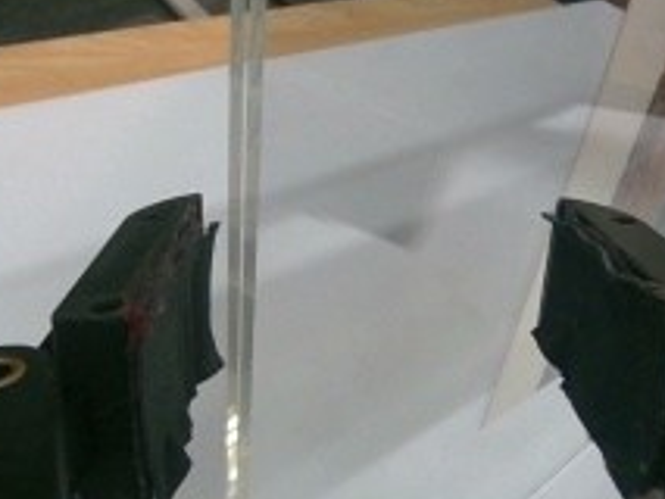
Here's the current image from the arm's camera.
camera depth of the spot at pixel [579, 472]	23.3cm
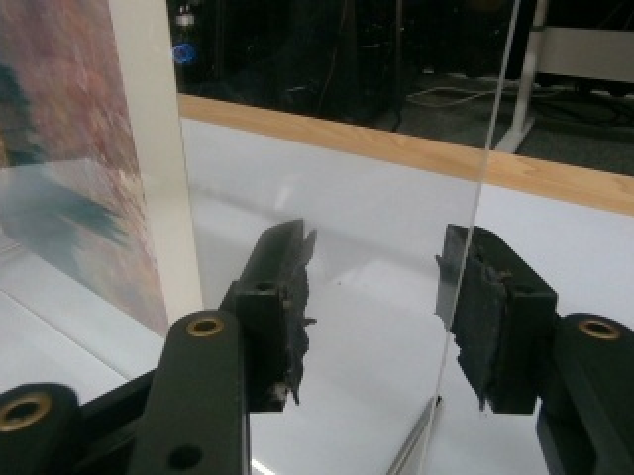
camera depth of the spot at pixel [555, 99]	177.1cm
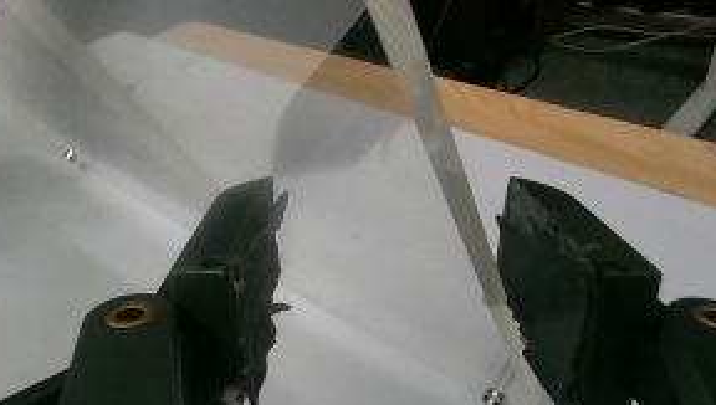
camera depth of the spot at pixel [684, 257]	23.9cm
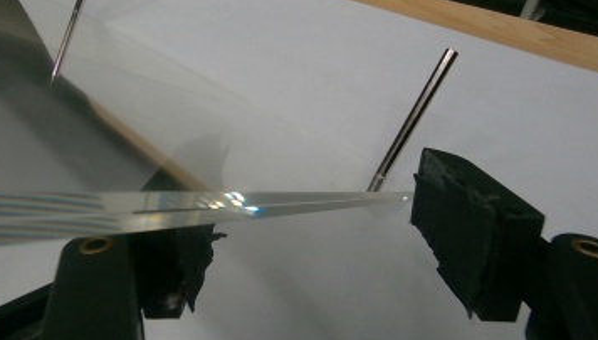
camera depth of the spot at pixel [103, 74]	26.3cm
